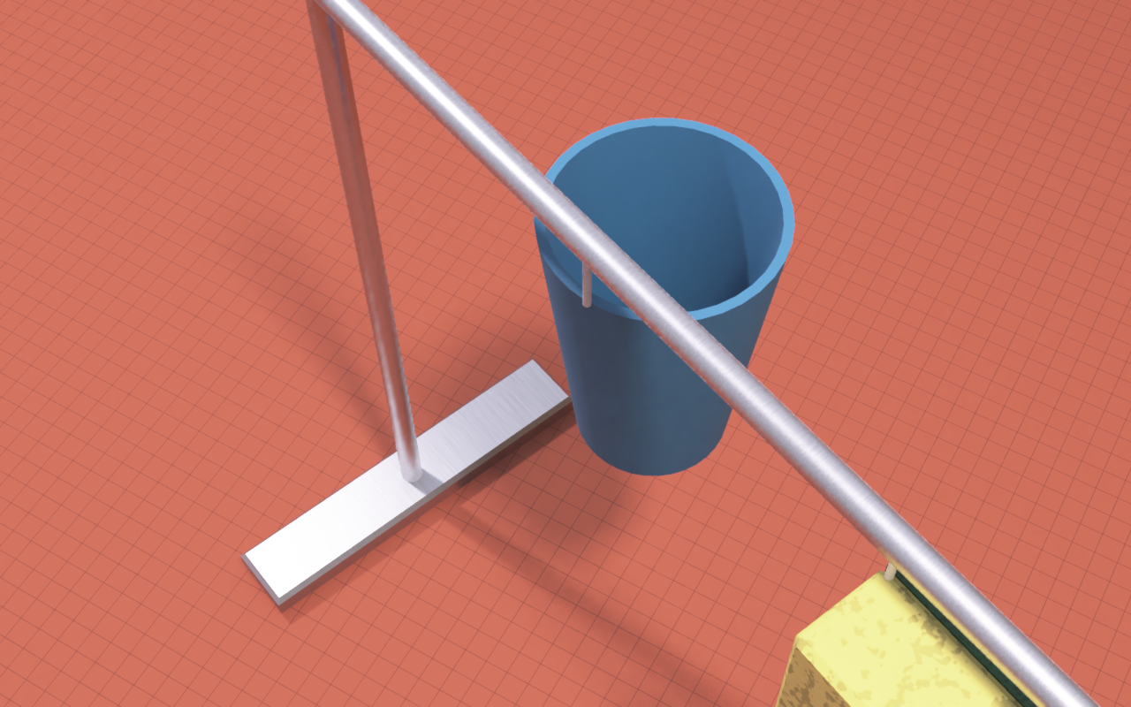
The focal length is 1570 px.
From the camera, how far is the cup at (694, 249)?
Depth: 0.490 meters.
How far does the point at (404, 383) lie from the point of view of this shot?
Maybe 0.627 meters.
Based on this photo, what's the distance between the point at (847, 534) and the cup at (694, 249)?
Just about 0.240 meters.
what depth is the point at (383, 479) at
0.690 meters or so.
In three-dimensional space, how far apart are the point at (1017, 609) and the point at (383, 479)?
~0.277 meters
